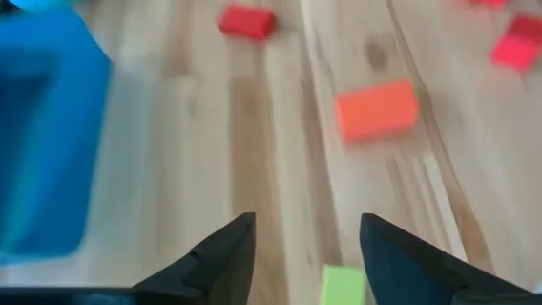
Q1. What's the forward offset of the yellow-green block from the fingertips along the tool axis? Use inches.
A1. 3.2

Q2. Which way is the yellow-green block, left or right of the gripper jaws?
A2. right

